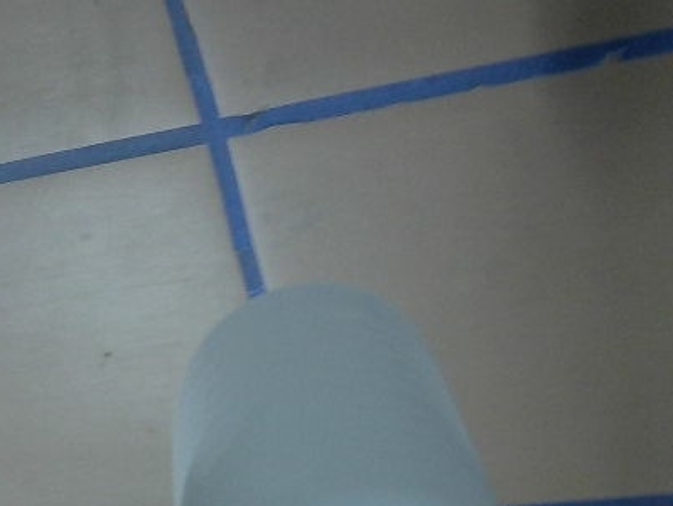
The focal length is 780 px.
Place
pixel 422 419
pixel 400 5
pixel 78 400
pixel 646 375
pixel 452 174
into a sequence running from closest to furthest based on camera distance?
pixel 422 419
pixel 400 5
pixel 452 174
pixel 646 375
pixel 78 400

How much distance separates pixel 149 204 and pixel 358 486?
0.947 ft

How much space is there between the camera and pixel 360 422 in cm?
13.6

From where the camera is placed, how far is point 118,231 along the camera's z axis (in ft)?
1.292

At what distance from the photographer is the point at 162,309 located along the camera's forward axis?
1.342 ft

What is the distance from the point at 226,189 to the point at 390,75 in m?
0.095

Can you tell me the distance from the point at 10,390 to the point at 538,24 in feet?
1.112

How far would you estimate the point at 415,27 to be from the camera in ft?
1.124

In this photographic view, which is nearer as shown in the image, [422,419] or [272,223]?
[422,419]

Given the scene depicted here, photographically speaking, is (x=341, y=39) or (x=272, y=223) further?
(x=272, y=223)

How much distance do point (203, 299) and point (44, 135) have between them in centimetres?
11.3

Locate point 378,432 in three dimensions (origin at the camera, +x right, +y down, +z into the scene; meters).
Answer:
(0.007, 0.031, 0.134)

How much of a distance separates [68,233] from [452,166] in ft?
0.644

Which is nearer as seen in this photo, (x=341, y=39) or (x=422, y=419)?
(x=422, y=419)

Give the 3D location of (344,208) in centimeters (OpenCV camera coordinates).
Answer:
(0.4, -2.1, 37.7)

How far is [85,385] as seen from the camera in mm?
433

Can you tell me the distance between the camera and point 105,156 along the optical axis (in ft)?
1.242

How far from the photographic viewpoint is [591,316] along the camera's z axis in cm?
38.6

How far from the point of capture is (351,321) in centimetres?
17.1

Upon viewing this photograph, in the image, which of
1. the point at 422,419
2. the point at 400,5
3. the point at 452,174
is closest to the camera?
the point at 422,419

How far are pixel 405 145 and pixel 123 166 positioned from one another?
0.448ft

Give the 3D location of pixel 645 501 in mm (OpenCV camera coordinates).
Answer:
(163, 132, 424)

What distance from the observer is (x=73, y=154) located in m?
0.380
